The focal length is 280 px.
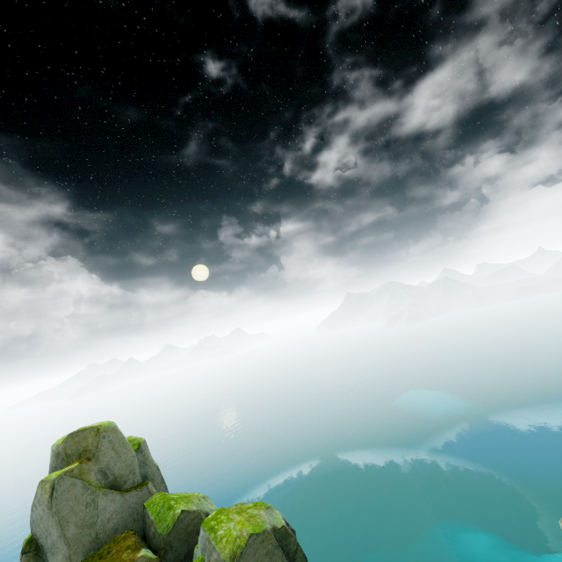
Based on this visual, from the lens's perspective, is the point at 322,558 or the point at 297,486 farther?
the point at 297,486

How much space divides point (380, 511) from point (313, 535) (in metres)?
15.1

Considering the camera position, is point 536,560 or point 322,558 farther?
point 322,558

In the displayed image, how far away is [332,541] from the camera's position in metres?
55.0

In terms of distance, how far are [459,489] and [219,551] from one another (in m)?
74.7

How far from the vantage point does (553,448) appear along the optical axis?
59.7 meters

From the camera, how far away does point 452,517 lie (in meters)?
46.5

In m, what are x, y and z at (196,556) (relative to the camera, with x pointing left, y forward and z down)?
(2.59, 8.58, 8.40)

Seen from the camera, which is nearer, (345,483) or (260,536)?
(260,536)

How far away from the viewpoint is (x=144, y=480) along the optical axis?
40.1ft

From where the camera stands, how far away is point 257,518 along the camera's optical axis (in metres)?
8.38

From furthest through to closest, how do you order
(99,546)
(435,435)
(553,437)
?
(435,435)
(553,437)
(99,546)

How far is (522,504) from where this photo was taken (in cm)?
4981

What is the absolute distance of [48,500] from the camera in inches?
366

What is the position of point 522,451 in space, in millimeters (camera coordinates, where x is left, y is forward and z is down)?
(-53459, 62094, 37741)

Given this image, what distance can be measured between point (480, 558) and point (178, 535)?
50.0 meters

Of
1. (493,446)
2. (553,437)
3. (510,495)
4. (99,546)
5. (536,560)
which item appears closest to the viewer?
(99,546)

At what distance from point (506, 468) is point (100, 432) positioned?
82224 millimetres

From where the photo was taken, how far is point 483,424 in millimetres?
75125

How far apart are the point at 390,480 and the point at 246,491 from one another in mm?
38108

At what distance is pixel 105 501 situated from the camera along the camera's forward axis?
9828mm

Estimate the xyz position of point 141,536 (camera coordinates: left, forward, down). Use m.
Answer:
(5.21, 10.52, 9.58)

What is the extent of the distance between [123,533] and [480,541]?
172 ft
